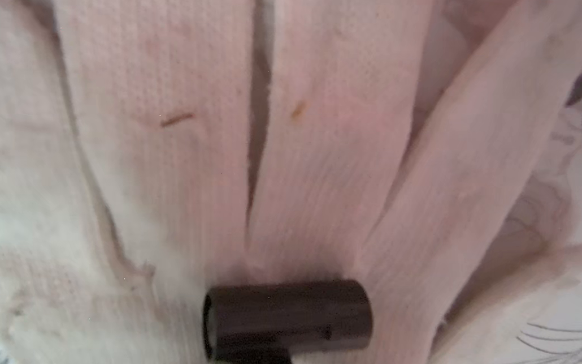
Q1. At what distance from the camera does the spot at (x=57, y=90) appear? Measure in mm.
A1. 63

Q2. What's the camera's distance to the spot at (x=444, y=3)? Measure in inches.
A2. 3.0

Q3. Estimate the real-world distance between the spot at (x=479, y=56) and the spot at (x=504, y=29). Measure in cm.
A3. 0.7

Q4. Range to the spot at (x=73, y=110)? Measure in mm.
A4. 65

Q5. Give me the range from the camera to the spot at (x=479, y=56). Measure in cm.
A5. 8.3

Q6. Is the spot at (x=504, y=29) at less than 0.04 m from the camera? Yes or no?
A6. no

